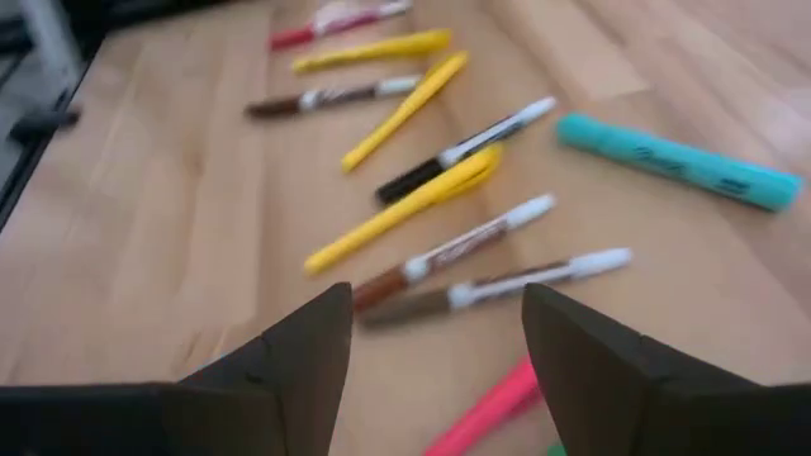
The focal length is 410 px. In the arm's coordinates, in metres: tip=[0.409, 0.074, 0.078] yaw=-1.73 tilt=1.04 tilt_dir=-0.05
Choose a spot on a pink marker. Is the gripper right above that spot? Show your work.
Pink marker: at (504, 400)
Where the gripper would land: (463, 397)
Gap right in the picture ≈ 0.018 m
Gap up in the picture ≈ -0.003 m
Picture right, in the arm's axes = (cos(yaw), sin(yaw)) = (cos(-1.73), sin(-1.73)) = (-0.159, -0.987)
Picture up, in the arm's axes = (-sin(yaw), cos(yaw)) = (0.987, -0.159)
Move = gap right × picture right + gap up × picture up = 0.018 × (-0.159, -0.987) + (-0.003) × (0.987, -0.159) = (-0.006, -0.017) m
Goal = tip + move = (0.409, 0.074) + (-0.006, -0.017) = (0.403, 0.057) m
Distance to move = √((-0.006)² + (-0.017)²) = 0.018 m
Lined up (within 0.02 m)? 0.018 < 0.02, so yes
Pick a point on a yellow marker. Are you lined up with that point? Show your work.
Yellow marker: at (474, 169)
Where the gripper would land: (463, 397)
Gap right in the picture ≈ 0.019 m
Gap up in the picture ≈ 0.127 m
Picture right, in the arm's axes = (cos(yaw), sin(yaw)) = (cos(-1.73), sin(-1.73)) = (-0.159, -0.987)
Picture up, in the arm's axes = (-sin(yaw), cos(yaw)) = (0.987, -0.159)
Move = gap right × picture right + gap up × picture up = 0.019 × (-0.159, -0.987) + 0.127 × (0.987, -0.159) = (0.122, -0.039) m
Goal = tip + move = (0.409, 0.074) + (0.122, -0.039) = (0.531, 0.035) m
Distance to move = √(0.122² + (-0.039)²) = 0.128 m
Lined up (within 0.02 m)? 0.128 ≥ 0.02, so no
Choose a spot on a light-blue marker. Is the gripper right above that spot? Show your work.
Light-blue marker: at (750, 183)
Where the gripper would land: (463, 397)
Gap right in the picture ≈ 0.154 m
Gap up in the picture ≈ 0.093 m
Picture right, in the arm's axes = (cos(yaw), sin(yaw)) = (cos(-1.73), sin(-1.73)) = (-0.159, -0.987)
Picture up, in the arm's axes = (-sin(yaw), cos(yaw)) = (0.987, -0.159)
Move = gap right × picture right + gap up × picture up = 0.154 × (-0.159, -0.987) + 0.093 × (0.987, -0.159) = (0.067, -0.167) m
Goal = tip + move = (0.409, 0.074) + (0.067, -0.167) = (0.476, -0.093) m
Distance to move = √(0.067² + (-0.167)²) = 0.180 m
Lined up (within 0.02 m)? 0.180 ≥ 0.02, so no
